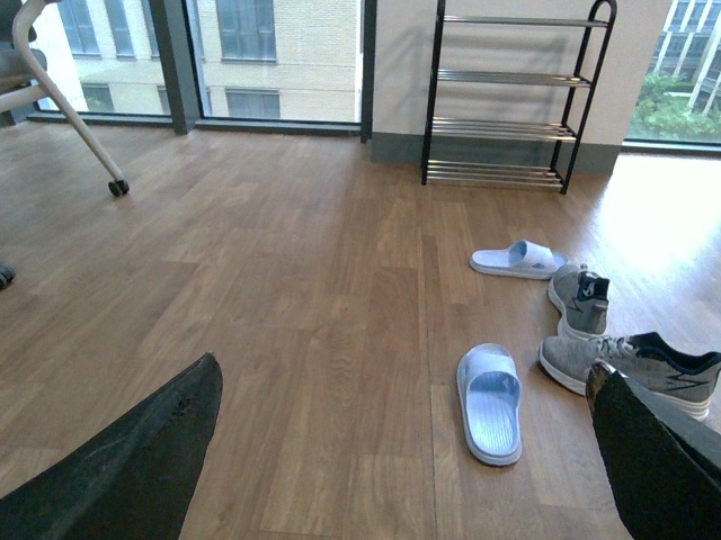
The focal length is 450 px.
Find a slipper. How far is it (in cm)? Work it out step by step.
Pixel: (489, 401)
Edge pixels: (460, 405), (520, 404)
Size in the image = √((520 − 460)² + (405 − 404)²) = 60 px
Actual size ≈ 9.7 cm
Depth = focal length × actual size ÷ size in the image = 450 × 9.7 ÷ 60 = 72.8 cm
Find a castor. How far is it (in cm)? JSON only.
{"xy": [117, 187], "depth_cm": 148.8}
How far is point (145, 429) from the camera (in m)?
0.07
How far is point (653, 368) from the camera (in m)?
0.73
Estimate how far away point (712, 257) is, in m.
1.17
